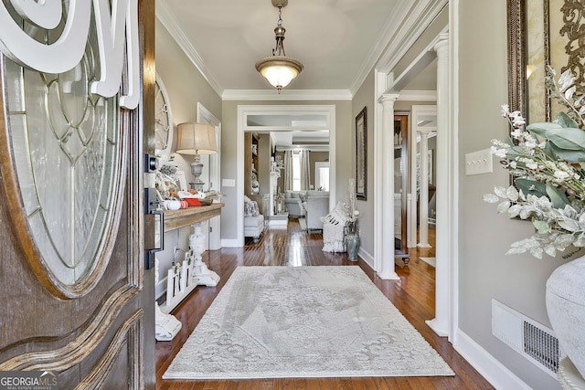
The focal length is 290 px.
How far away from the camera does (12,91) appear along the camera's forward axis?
44cm

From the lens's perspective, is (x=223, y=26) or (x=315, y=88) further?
(x=315, y=88)

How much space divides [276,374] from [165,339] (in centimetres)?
84

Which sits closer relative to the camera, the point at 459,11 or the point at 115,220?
the point at 115,220

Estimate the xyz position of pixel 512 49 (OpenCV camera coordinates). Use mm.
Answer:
(1051, -695, 1380)

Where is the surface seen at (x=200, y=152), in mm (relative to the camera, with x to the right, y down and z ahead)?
(-1026, -480, 3225)

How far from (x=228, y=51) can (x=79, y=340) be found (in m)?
3.71

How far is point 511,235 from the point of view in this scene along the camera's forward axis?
1.39 m

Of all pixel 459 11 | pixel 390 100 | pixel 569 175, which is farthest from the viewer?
pixel 390 100

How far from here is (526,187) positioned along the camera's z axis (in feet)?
2.77

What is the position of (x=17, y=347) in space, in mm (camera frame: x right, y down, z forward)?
(-413, 229, 434)

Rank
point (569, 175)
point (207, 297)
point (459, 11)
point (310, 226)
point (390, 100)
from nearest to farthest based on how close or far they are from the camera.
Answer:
point (569, 175) < point (459, 11) < point (207, 297) < point (390, 100) < point (310, 226)

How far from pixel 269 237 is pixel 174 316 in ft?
13.1

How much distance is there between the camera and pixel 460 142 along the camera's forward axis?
6.02 ft

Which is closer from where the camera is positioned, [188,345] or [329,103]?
[188,345]

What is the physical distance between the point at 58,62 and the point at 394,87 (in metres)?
3.13

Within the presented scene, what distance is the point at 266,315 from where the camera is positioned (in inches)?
89.2

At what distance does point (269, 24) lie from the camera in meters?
2.99

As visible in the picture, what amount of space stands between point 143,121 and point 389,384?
5.53ft

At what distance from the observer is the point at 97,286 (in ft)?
2.15

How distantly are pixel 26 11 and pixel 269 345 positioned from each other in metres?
1.89

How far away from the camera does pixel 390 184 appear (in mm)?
3330

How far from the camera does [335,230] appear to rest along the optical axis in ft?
15.3
